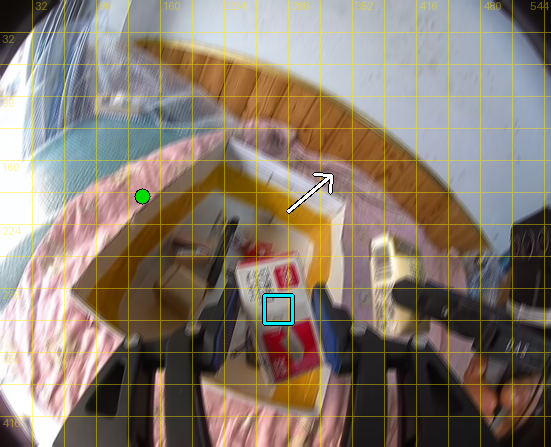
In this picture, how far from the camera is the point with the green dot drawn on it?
Approximately 29.8cm.
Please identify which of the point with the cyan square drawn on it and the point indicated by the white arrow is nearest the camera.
The point with the cyan square drawn on it.
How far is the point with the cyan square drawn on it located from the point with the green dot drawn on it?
Approximately 31.0cm.
